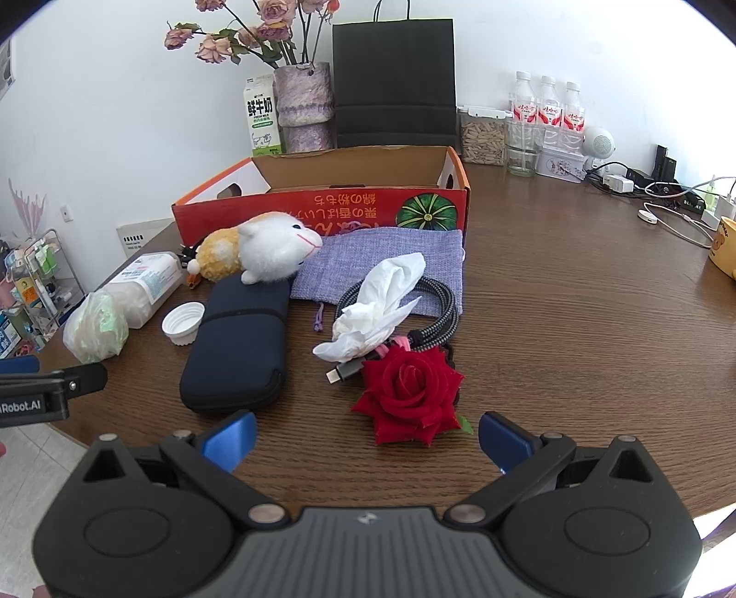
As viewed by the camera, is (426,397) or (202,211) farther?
(202,211)

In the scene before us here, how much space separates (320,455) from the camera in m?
0.183

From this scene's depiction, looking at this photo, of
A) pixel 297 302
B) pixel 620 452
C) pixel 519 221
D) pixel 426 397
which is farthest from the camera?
pixel 519 221

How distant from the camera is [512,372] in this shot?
21.9cm

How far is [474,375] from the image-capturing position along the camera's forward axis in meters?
0.220

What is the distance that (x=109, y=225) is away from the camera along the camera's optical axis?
1063 mm

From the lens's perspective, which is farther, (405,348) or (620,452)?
(405,348)

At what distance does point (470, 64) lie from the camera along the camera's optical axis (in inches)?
22.71

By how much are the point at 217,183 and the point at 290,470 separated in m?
0.410

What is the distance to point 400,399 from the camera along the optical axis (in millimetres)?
176

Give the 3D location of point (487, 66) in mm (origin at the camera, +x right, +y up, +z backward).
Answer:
(269, 606, -570)

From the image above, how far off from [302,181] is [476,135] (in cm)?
38.0

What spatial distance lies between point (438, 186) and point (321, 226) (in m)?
0.257

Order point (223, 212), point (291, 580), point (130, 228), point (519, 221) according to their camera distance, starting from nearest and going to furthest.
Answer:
point (291, 580), point (223, 212), point (519, 221), point (130, 228)

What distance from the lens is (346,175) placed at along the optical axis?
51.4 centimetres

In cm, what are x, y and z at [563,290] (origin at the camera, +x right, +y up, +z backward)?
(18.4, 4.0, -28.7)

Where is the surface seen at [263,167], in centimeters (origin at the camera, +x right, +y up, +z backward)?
(-18.0, 28.0, -51.4)

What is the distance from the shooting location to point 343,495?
165mm

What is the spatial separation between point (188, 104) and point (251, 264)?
2.938ft

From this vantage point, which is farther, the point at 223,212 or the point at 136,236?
the point at 136,236

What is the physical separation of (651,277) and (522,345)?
0.803 feet

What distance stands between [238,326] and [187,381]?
0.053 metres

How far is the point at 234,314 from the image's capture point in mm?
238
